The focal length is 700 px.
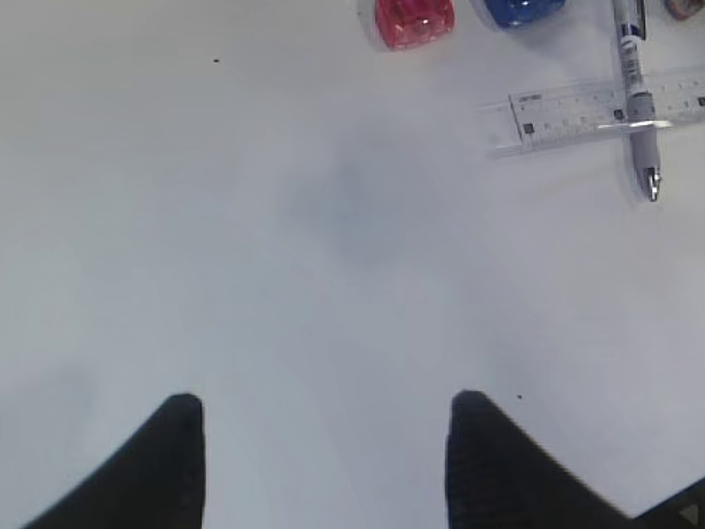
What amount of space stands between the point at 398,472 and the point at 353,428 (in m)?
0.03

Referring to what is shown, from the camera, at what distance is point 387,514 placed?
0.32 meters

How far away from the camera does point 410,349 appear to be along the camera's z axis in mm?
334

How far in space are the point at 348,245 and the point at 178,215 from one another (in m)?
0.09

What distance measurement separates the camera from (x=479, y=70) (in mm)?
372

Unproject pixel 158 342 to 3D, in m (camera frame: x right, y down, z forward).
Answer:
(-0.091, 0.036, 0.324)

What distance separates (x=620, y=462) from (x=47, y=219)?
29.2cm

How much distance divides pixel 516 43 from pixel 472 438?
1.037ft

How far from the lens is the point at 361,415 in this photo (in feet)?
1.06

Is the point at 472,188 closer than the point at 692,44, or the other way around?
the point at 472,188

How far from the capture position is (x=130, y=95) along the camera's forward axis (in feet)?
1.15

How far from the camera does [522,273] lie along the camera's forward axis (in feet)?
1.14

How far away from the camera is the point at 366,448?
12.65 inches

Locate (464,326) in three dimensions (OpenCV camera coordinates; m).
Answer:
(0.053, 0.030, 0.339)

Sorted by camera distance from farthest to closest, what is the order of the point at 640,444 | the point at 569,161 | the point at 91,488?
the point at 569,161
the point at 640,444
the point at 91,488

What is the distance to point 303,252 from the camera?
0.34 metres

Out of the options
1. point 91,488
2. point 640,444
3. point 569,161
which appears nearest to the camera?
point 91,488

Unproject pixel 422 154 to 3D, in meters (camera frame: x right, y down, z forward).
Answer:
(0.036, -0.056, 0.358)

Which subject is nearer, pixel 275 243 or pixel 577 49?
pixel 275 243

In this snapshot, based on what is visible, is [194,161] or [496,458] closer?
[496,458]

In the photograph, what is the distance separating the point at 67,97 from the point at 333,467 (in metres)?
0.23

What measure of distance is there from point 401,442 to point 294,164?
14.5 cm

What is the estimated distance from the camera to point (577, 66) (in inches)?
14.86
